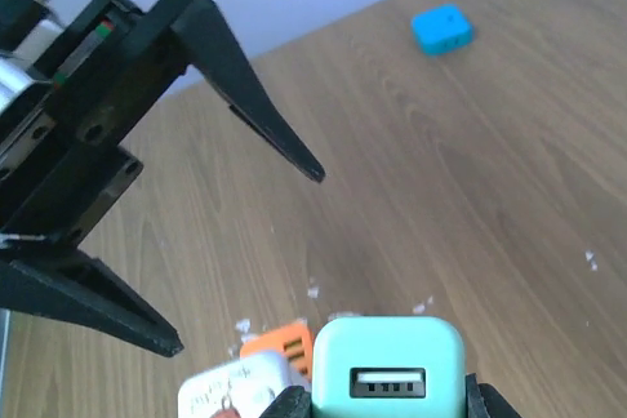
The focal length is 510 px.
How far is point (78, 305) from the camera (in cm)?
18.8
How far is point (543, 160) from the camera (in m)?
0.41
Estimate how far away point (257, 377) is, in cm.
24.6
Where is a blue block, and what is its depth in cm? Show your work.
Position in the image: (443, 29)
Endpoints: (417, 38), (467, 20)
Size in the image = √((467 − 417)² + (38 − 20)²) = 53 px
Actual size ≈ 5.7 cm
Distance from the camera = focal length × actual size / size in the image = 510 × 5.7 / 53 = 54.8 cm
